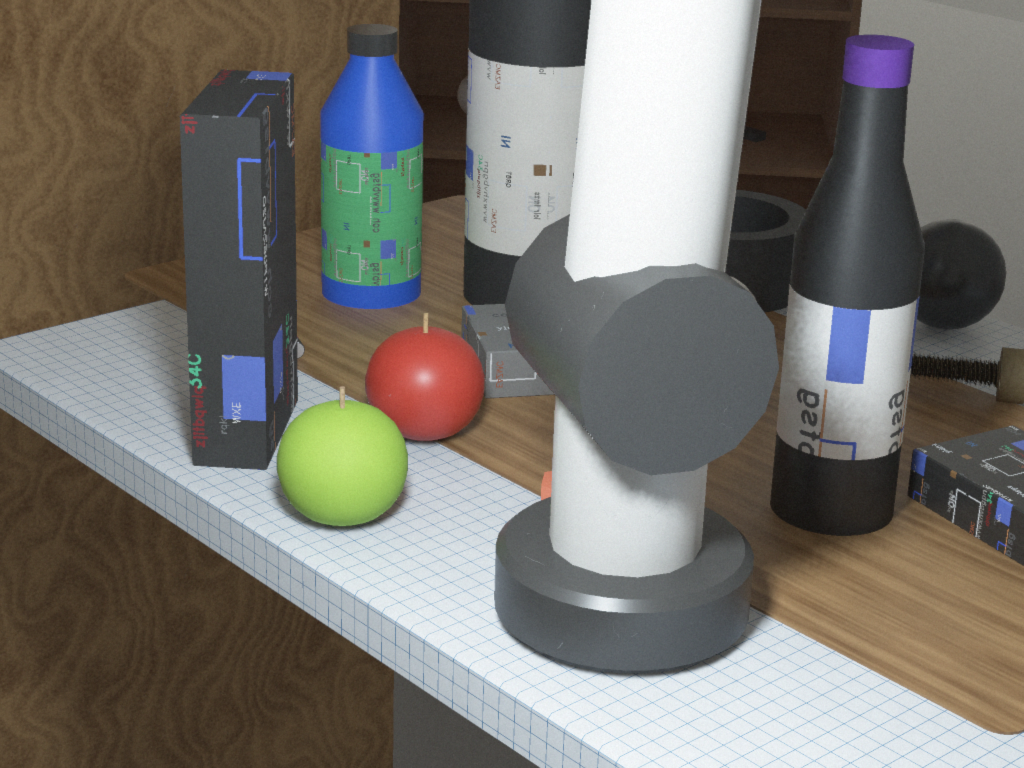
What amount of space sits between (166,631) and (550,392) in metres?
0.686

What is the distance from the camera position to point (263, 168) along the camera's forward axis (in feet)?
3.051

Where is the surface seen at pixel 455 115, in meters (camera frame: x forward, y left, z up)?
(3.076, 0.089, 0.421)

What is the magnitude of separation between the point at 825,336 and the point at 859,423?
46mm

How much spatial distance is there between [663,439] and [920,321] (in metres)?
0.457

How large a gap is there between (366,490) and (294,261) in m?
0.175

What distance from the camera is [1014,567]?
2.989 ft

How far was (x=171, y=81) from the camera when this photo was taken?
148.8cm

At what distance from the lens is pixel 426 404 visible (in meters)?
0.989

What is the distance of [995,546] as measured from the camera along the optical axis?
0.926 metres

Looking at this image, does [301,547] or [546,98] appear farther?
[546,98]

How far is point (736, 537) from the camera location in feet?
2.802

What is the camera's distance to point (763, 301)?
3.960 ft

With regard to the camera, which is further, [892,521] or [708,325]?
[892,521]

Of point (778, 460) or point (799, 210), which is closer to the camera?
point (778, 460)

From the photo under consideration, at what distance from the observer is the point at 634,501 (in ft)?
2.640

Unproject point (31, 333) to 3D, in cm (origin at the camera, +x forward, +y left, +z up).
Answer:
(114.5, 28.0, 2.9)
